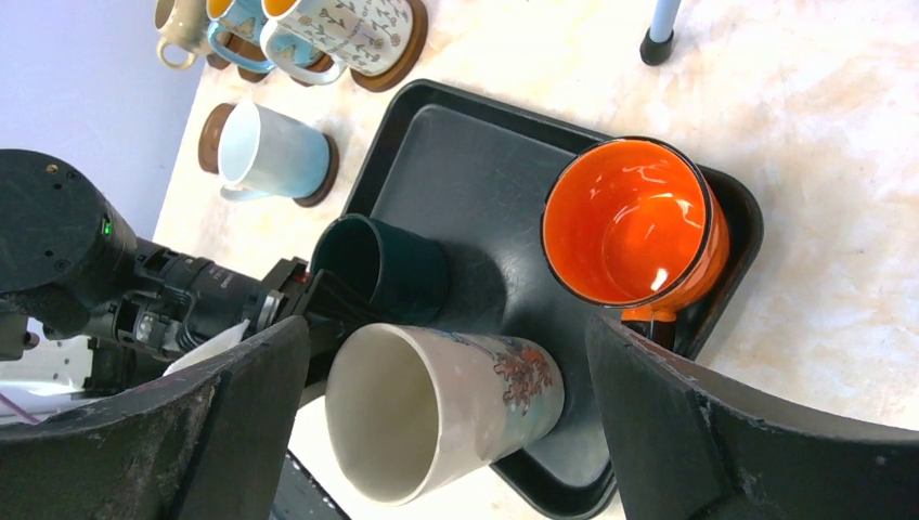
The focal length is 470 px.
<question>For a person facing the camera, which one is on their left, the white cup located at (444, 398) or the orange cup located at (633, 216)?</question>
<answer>The orange cup.</answer>
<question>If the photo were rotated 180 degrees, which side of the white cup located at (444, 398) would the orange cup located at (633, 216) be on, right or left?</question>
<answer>Left.</answer>
